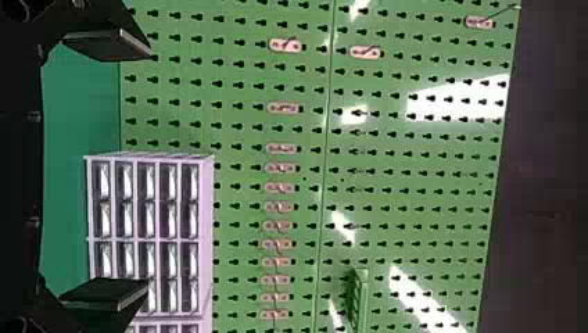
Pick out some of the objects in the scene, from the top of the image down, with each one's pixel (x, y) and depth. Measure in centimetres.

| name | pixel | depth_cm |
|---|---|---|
| green pegboard | [344, 136] | 76.6 |
| white drawer organizer | [150, 214] | 58.3 |

